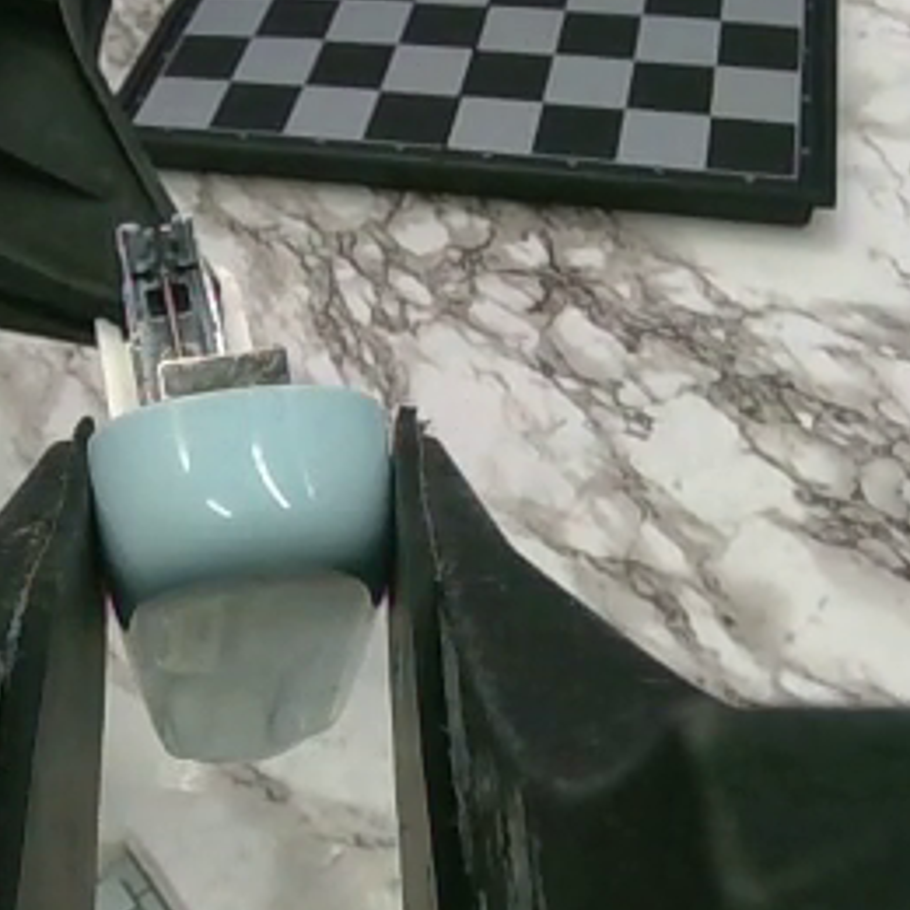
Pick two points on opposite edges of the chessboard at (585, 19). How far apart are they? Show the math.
Real size ≈ 31.3 cm
Opposite edges: (171, 8), (833, 26)
Size in the image = sqrt((833 - 171)^2 + (26 - 8)^2) = 662 px
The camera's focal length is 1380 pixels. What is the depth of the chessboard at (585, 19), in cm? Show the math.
Depth = focal length * real size / size in the image = 1380 * 31.3 / 662 = 65.2 cm
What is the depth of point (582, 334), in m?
0.529
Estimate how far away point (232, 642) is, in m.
0.130
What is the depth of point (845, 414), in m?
0.487
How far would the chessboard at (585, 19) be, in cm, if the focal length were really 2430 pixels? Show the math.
Depth = focal length * real size / size in the image = 2430 * 31.3 / 662 = 114.9 cm
